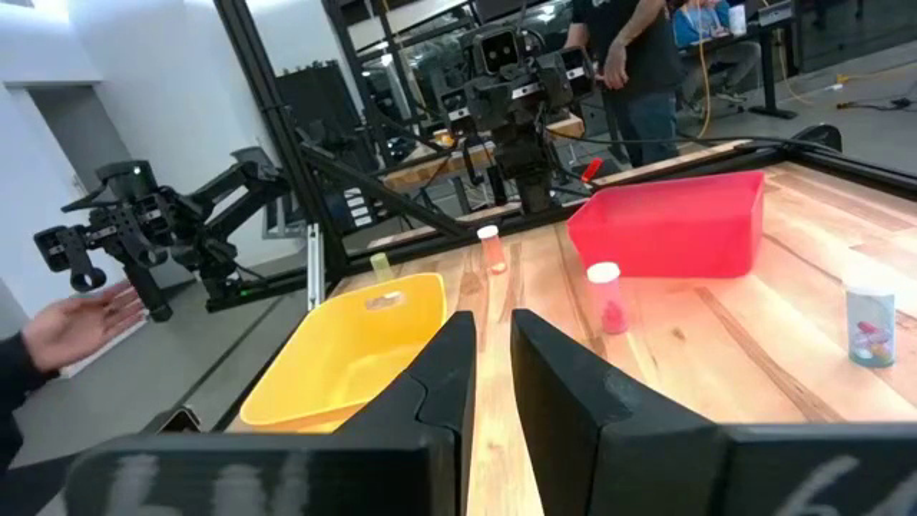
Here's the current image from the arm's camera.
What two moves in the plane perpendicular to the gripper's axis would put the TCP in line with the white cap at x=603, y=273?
12.3 cm to the right, 11.0 cm down
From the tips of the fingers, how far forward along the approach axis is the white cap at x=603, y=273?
~29.8 cm
